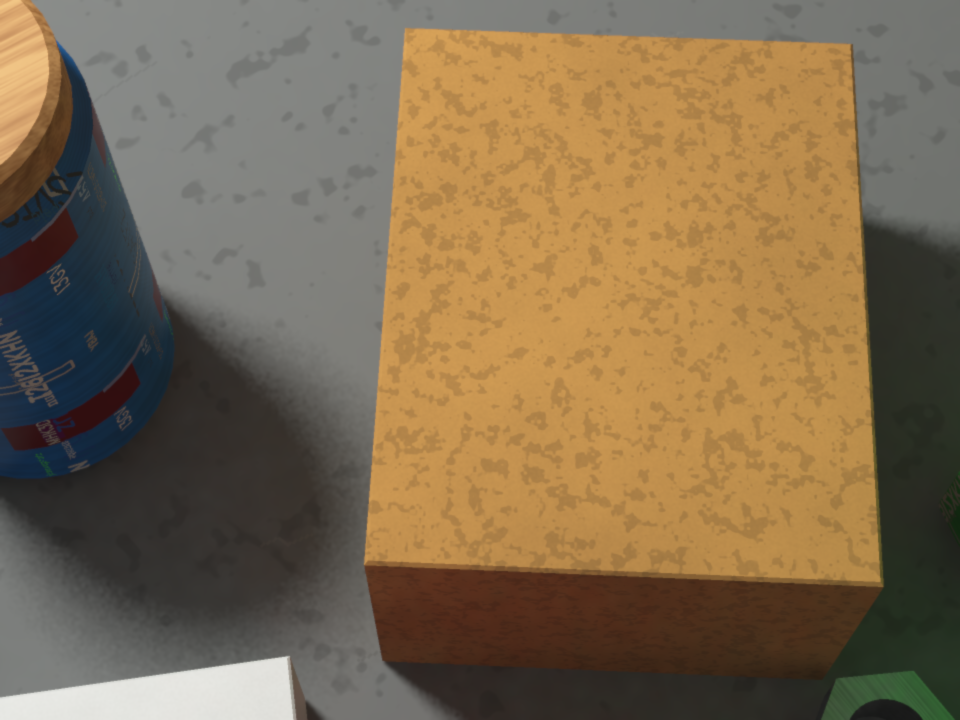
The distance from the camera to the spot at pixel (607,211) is 403 millimetres.
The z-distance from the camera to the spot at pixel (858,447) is 377 millimetres.
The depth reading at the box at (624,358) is 387 millimetres.
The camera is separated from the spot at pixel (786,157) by 409 millimetres.
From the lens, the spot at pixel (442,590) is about 380 millimetres away.
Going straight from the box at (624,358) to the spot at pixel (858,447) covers 54 millimetres.
